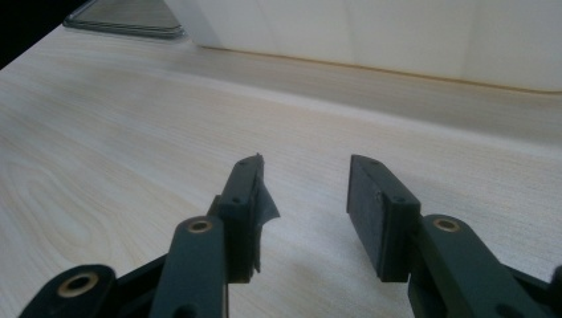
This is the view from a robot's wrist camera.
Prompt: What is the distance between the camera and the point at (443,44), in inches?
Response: 5.2 in

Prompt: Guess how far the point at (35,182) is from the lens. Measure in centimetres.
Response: 22.2 cm

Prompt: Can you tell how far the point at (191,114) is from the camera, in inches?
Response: 8.2 in

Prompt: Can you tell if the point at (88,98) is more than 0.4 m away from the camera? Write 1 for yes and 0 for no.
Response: 0

